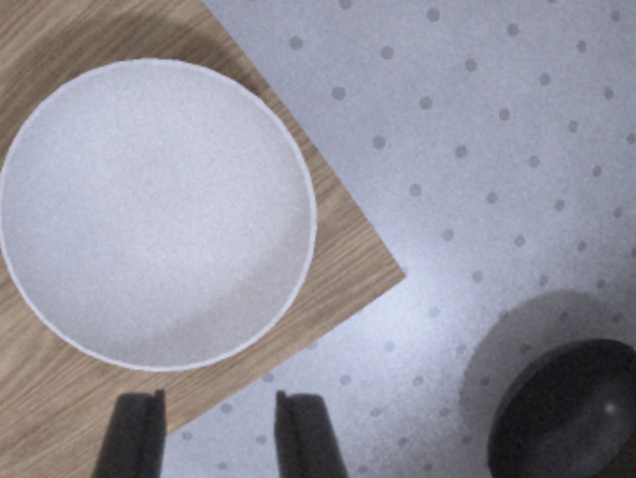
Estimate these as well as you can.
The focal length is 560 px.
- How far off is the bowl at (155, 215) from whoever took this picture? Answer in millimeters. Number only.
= 329
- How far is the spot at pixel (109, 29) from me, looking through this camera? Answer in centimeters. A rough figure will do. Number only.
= 30
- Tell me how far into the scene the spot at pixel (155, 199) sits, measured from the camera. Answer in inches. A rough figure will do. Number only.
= 13
